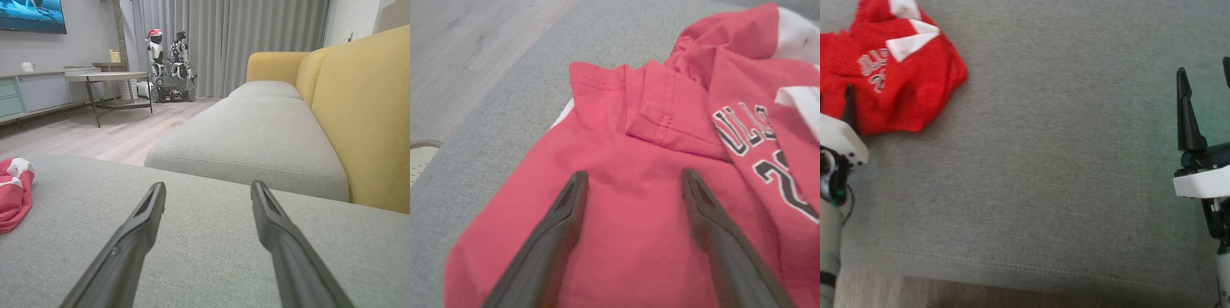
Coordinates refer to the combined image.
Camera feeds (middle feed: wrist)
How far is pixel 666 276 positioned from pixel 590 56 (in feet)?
0.611

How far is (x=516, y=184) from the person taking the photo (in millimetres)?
110

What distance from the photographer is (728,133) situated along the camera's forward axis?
0.102 m

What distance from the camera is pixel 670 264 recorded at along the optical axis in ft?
0.268

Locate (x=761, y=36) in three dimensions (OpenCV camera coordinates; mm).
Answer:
(88, -71, 136)

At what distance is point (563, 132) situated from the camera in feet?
0.440

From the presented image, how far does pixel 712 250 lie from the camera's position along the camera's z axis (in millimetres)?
72

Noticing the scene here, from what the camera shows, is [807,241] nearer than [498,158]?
Yes

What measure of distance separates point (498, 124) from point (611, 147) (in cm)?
11.3

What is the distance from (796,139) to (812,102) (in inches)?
0.83

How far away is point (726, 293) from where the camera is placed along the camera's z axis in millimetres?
61

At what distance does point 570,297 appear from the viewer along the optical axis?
80 millimetres

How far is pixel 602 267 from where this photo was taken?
3.24 inches

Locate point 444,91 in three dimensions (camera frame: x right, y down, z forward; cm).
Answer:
(-49.9, -18.4, 73.0)

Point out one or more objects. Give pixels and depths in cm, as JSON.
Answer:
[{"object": "wooden floor", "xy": [419, 42], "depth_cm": 86.5}]

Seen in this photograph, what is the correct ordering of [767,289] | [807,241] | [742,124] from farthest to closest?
[742,124], [807,241], [767,289]

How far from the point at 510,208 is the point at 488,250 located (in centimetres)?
1.7

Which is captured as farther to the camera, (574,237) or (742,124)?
(742,124)
